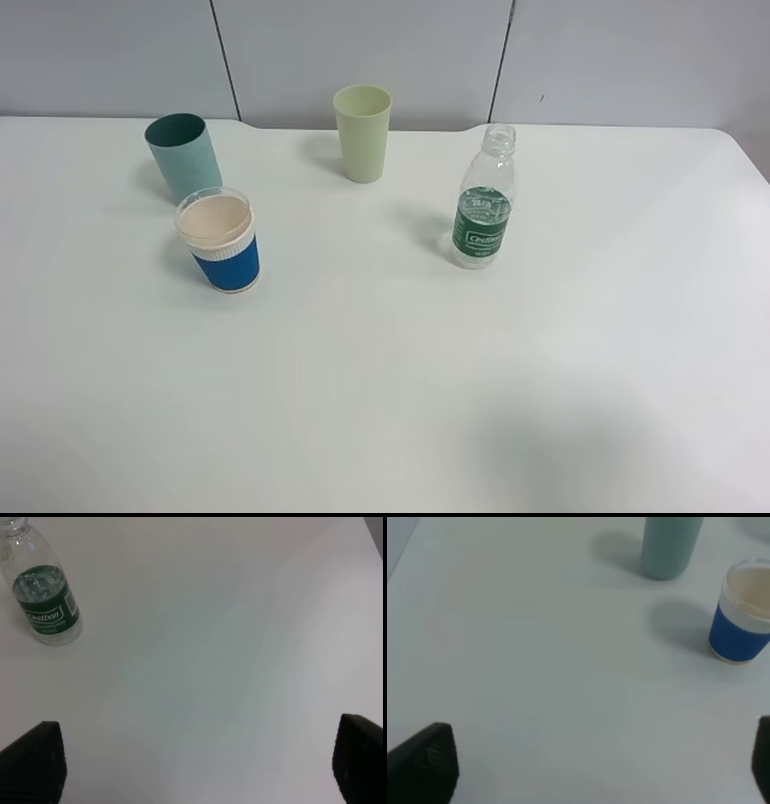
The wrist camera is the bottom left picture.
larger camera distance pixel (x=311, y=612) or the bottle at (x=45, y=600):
Pixel (x=311, y=612).
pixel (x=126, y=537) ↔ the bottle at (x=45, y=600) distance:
24 cm.
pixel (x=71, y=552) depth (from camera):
53 cm.
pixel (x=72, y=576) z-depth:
50 cm.
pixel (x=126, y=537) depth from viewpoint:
56 cm.
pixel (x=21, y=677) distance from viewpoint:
40 cm.
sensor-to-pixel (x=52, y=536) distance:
56 cm.
